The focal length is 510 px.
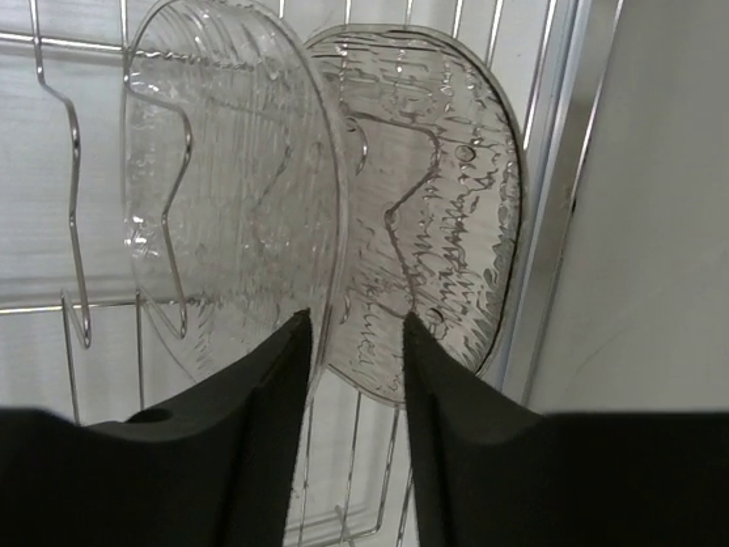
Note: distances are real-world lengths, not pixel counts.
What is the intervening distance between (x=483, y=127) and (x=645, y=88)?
0.846 ft

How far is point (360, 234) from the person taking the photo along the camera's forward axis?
23.5cm

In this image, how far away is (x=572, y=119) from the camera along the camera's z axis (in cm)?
36.2

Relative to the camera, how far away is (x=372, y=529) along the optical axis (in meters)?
0.402

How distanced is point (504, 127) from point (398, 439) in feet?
0.906

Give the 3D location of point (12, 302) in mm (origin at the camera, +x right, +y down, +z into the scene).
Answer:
(-164, 14, 241)

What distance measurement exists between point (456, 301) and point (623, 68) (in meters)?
0.276

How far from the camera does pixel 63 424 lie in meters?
0.038

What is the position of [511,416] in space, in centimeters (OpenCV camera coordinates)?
(2.2, 2.1, 7.5)

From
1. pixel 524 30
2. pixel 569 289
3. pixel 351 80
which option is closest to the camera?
pixel 351 80

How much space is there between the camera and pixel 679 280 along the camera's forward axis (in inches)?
13.24

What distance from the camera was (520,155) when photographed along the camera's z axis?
5.90 inches

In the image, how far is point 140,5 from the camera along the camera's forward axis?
0.214 meters

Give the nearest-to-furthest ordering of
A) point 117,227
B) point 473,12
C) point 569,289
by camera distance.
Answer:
point 117,227, point 473,12, point 569,289

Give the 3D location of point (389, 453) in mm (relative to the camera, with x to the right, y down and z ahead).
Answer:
(18, 131, 375)

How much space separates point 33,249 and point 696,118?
38.4 cm

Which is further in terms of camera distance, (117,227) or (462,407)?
(117,227)

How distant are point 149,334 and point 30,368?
0.057 meters

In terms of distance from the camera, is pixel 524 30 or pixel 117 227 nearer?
pixel 117 227

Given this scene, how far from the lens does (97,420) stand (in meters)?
0.279

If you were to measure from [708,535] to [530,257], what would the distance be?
38.2 centimetres

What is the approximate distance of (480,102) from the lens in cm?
15.9

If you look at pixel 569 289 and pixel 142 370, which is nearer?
pixel 142 370
